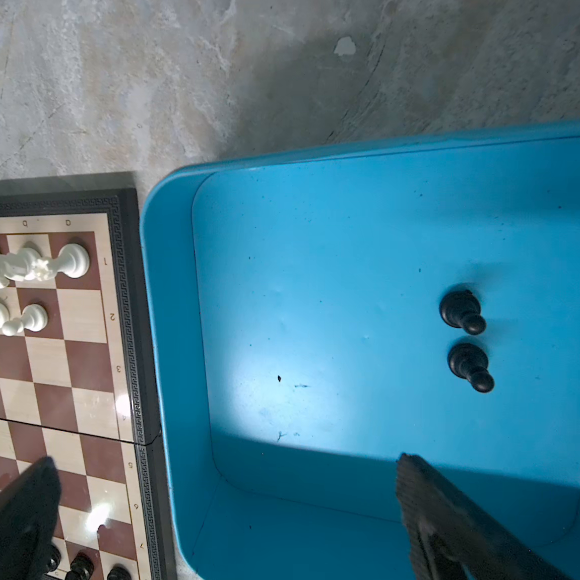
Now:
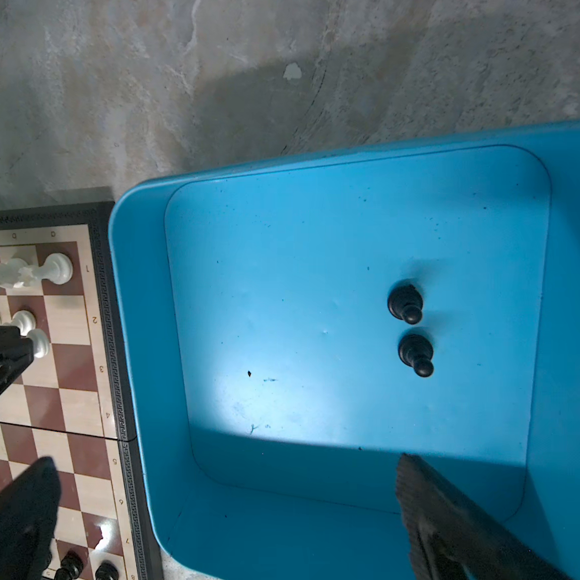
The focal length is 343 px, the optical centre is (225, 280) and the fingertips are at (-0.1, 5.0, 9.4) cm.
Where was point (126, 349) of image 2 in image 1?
[154, 349]
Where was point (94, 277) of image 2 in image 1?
[113, 271]
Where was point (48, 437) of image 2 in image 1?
[59, 437]
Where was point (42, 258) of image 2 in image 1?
[56, 249]
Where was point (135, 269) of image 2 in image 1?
[165, 266]
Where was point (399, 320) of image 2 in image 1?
[455, 328]
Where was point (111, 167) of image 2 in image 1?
[133, 150]
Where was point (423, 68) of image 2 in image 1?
[498, 45]
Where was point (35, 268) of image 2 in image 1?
[48, 259]
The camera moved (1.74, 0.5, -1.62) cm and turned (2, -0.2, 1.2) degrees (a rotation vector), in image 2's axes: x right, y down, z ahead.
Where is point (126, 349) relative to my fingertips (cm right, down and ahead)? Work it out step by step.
Same point in image 1: (154, 349)
Lens distortion: small
With the camera's turn undone = (154, 349) rotated by (-2, 0.2, -1.2) degrees = (156, 363)
Disparity in x = 156 - 126 = 30 px
Pixels from centre = 156 - 225 = -69 px
Depth = (focal length * move right - pixels from centre * move ahead) / disparity = (343 * 1.74 - (-69) * (-1.62)) / 30 = (596.82 - 111.78) / 30 = 485.04 / 30 = 16.2 cm
Right of the camera: about -4.7 cm
Down from the camera: about 3.1 cm
Offset = (right, down, depth) - fingertips = (-4.7, 3.1, 16.2) - (-0.1, 5.0, 9.4) = (-4.6, -1.9, 6.8) cm
Between the fingers? no
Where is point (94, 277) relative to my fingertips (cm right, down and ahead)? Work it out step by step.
Same point in image 1: (113, 271)
Lens distortion: small
With the camera's turn undone = (113, 271) rotated by (-2, 0.2, -1.2) degrees = (114, 285)
Disparity in x = 114 - 94 = 20 px
Pixels from centre = 114 - 225 = -111 px
Depth = (focal length * move right - pixels from centre * move ahead) / disparity = (343 * 1.74 - (-111) * (-1.62)) / 20 = (596.82 - 179.82) / 20 = 417 / 20 = 20.9 cm
Right of the camera = (x - centre x) * depth / focal length = (94 - 225) * 20.9 / 343 = -8.0 cm
Down from the camera = (y - centre y) * depth / focal length = (277 - 280) * 20.9 / 343 = -0.2 cm
Offset = (right, down, depth) - fingertips = (-8.0, -0.2, 20.9) - (-0.1, 5.0, 9.4) = (-7.9, -5.2, 11.5) cm
Between the fingers? no
